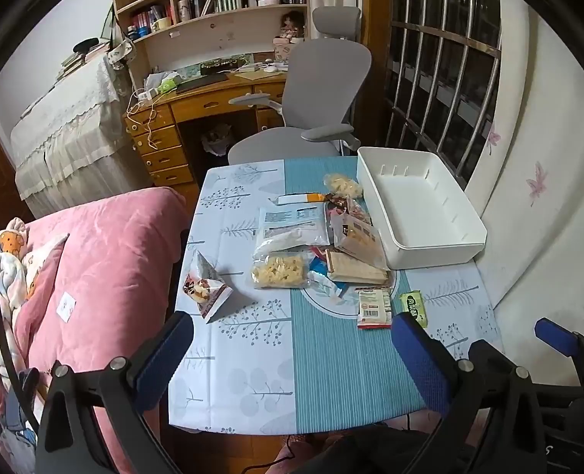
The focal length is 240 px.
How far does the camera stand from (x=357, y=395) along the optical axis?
0.999ft

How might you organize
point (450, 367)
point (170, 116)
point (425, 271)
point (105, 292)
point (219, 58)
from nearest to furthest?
point (450, 367) < point (425, 271) < point (105, 292) < point (170, 116) < point (219, 58)

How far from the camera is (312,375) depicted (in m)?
0.331

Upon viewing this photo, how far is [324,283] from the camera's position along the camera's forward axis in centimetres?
42.1

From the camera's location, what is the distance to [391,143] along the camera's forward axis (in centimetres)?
93.1

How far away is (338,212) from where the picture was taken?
465mm

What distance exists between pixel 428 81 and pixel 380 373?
0.827 m

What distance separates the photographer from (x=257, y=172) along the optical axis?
0.648 meters

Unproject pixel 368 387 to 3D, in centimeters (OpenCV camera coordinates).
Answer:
(12.4, 23.9, 31.1)

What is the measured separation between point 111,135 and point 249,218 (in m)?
1.334

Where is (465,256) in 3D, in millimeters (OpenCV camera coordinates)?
(371, 38, 408)

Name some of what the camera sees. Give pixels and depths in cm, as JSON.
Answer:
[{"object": "grey office chair", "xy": [322, 102], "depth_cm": 91.4}, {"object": "pink quilt", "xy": [99, 262], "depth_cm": 63.1}, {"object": "wooden desk", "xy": [199, 106], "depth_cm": 113.0}, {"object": "green packet", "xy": [415, 307], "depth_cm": 37.2}, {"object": "red-edged packet", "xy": [374, 307], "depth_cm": 37.8}, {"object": "triangular packet", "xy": [206, 290], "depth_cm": 36.7}]

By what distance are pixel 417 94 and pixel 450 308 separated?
71.2 centimetres

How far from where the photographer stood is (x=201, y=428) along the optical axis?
271 millimetres

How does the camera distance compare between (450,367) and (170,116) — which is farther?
(170,116)

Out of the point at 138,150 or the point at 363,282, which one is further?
the point at 138,150

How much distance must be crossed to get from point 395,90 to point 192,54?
1.417 m

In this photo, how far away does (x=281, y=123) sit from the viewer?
127.7 centimetres
